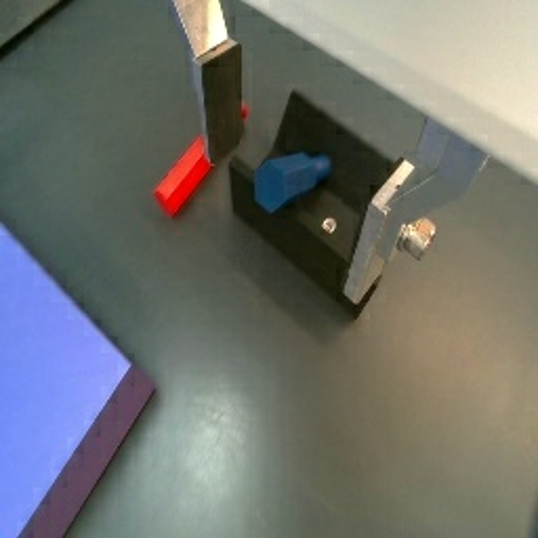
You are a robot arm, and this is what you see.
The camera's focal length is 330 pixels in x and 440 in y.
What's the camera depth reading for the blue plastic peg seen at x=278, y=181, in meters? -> 0.188 meters
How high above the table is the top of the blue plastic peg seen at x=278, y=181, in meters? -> 0.085 meters
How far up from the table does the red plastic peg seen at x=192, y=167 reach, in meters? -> 0.020 meters
